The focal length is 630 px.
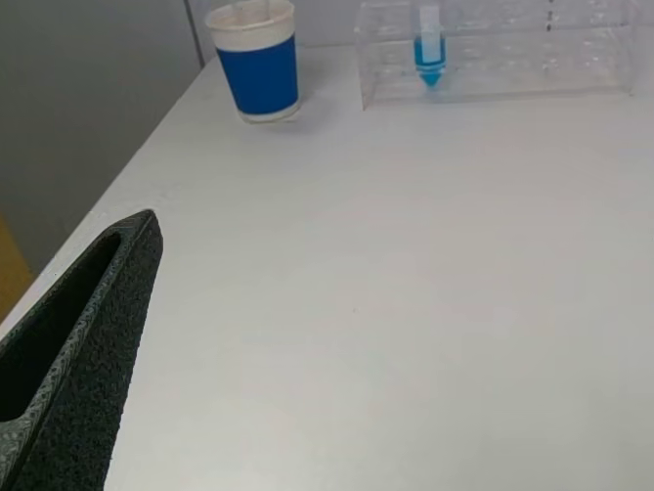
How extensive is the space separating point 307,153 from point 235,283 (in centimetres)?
17.1

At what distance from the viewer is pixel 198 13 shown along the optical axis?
2.506 feet

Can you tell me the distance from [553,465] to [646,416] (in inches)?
2.05

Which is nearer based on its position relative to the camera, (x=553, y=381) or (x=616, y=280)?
(x=553, y=381)

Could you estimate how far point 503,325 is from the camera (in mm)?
341

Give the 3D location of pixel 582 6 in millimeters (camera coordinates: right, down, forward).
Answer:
(278, -260, 668)

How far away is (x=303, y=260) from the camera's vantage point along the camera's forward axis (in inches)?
16.32

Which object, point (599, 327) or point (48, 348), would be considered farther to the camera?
point (599, 327)

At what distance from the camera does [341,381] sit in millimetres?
327

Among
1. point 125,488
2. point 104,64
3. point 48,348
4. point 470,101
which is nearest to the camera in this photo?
point 48,348

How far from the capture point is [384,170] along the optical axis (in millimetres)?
493

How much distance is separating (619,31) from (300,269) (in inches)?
15.19

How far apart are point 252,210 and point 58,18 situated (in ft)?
1.662

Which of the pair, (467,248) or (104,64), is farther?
(104,64)

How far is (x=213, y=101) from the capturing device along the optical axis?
2.174 ft

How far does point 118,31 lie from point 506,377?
2.260 feet

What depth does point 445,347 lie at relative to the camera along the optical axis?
33.4 cm

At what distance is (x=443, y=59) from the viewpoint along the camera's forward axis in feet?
1.875

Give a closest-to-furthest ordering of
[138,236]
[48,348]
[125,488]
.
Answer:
[48,348] → [138,236] → [125,488]

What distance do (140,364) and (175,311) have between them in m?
0.044

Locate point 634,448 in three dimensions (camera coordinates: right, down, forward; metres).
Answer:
(0.136, 0.089, 0.269)

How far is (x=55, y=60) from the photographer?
84.6 centimetres

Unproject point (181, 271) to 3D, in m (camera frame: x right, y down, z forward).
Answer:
(-0.096, 0.017, 0.425)
